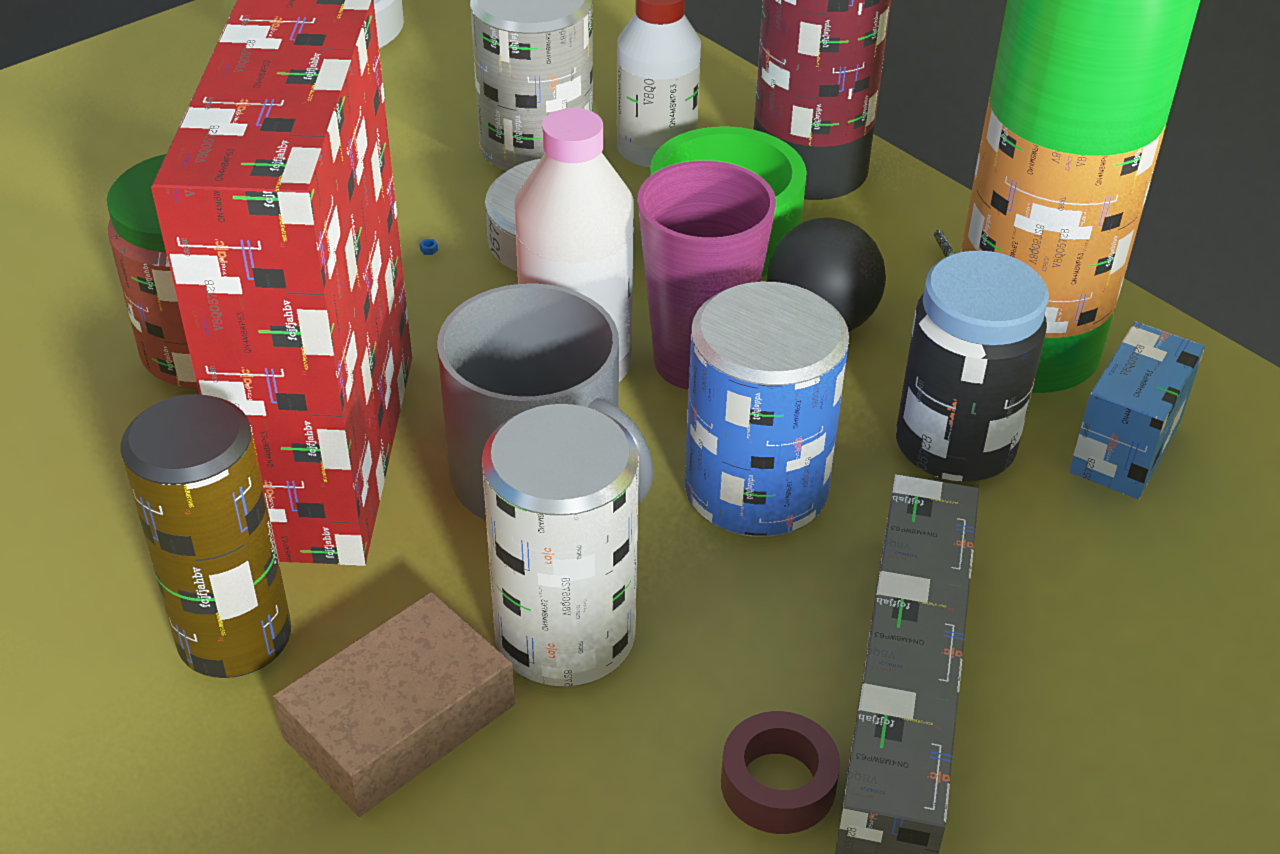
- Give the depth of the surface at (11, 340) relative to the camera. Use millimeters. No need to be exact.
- I'd say 919 millimeters.
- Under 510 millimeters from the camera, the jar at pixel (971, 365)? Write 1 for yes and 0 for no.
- 0
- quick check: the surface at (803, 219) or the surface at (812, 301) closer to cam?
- Looks like the surface at (812, 301).
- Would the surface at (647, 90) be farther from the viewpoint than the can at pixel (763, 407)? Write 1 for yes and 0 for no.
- 1
